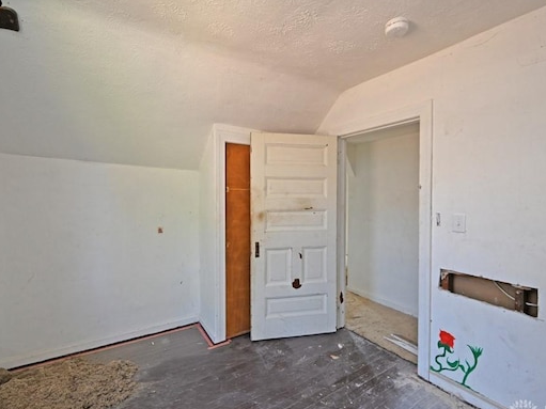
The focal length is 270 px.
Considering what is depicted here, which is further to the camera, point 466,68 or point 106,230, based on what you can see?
point 106,230

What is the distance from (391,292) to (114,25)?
368 cm

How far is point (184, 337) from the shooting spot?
2.71m

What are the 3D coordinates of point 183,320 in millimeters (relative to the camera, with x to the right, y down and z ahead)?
(-938, 1229, 2967)

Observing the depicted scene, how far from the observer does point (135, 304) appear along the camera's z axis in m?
2.75

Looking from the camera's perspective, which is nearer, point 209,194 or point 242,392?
point 242,392

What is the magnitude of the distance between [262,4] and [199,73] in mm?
789

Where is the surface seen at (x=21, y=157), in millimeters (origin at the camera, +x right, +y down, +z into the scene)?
(-1989, -376, 2268)

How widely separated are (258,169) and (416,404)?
82.5 inches

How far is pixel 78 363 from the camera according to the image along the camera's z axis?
2.28 metres

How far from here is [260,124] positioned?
8.78 feet

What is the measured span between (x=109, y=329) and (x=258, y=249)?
61.2 inches

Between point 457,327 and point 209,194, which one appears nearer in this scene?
point 457,327

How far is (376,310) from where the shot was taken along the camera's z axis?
3.30 metres

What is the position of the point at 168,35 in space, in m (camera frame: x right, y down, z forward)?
(-0.64, -1.05, 1.72)

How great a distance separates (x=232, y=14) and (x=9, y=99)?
1618 millimetres

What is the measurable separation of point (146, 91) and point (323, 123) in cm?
168

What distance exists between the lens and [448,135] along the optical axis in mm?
1830

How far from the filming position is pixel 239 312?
2.70 metres

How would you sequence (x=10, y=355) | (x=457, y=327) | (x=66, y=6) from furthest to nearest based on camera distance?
(x=10, y=355)
(x=457, y=327)
(x=66, y=6)

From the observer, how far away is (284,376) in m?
2.07

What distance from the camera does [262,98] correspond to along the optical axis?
2.42m

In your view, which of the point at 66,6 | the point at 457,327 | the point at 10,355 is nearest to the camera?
the point at 66,6
